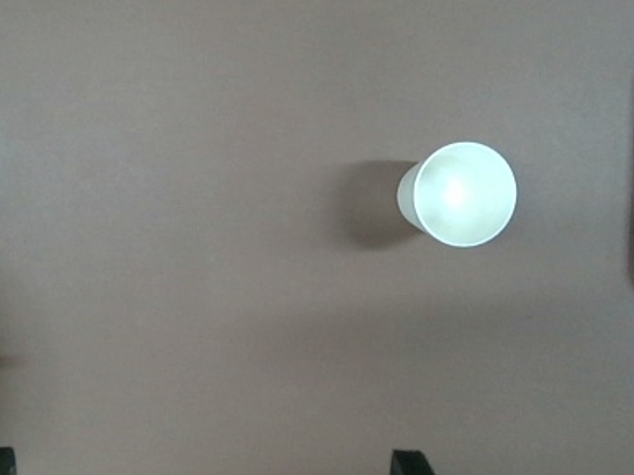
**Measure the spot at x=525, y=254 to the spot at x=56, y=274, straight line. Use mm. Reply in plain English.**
409mm

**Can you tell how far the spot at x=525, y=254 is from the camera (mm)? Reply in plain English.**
Roughly 583mm.

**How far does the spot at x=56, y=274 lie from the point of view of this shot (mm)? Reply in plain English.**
About 522mm from the camera.

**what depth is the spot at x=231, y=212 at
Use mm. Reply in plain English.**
Estimated at 542mm.

